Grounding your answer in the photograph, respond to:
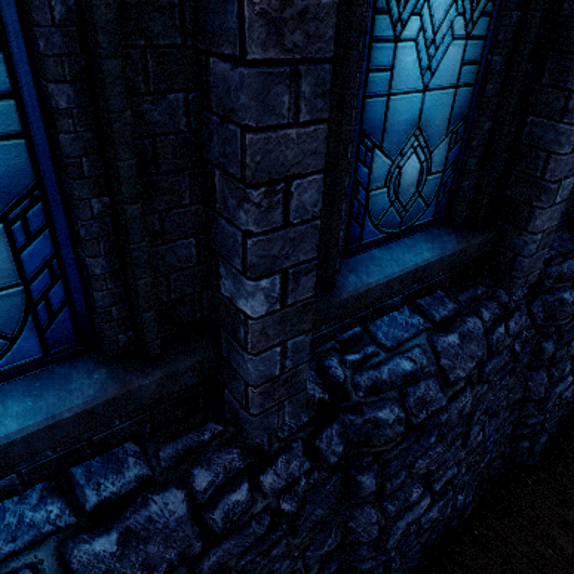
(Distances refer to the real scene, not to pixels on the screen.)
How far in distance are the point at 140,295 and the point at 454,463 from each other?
12.8ft

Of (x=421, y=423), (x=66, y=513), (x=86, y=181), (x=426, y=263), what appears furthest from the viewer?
(x=421, y=423)

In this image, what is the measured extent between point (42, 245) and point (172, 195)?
0.62m

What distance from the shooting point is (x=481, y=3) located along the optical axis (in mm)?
3096

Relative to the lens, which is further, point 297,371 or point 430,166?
point 430,166

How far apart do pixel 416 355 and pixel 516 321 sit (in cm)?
156

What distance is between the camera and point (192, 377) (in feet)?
9.13

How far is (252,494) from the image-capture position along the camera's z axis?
3.19 meters

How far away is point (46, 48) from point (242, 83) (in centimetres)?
71

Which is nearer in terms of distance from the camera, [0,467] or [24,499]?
[0,467]

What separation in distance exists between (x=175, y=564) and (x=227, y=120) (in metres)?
2.47

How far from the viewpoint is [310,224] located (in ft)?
7.84

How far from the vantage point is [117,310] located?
2464 millimetres

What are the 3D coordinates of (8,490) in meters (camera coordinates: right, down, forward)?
(-1.46, 1.07, 2.60)

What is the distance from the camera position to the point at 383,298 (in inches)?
155

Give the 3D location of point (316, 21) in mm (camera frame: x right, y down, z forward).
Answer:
(124, -1060, 1870)

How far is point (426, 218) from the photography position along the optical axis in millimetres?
3902

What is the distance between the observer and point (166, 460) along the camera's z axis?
2.94m

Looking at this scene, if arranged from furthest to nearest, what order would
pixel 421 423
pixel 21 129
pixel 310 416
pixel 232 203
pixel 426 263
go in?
1. pixel 421 423
2. pixel 426 263
3. pixel 310 416
4. pixel 232 203
5. pixel 21 129

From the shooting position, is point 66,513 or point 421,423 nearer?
point 66,513

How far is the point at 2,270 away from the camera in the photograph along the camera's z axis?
212 cm

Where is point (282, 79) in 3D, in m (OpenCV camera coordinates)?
(-0.01, -0.84, 1.90)

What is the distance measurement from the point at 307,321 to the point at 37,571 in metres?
1.88
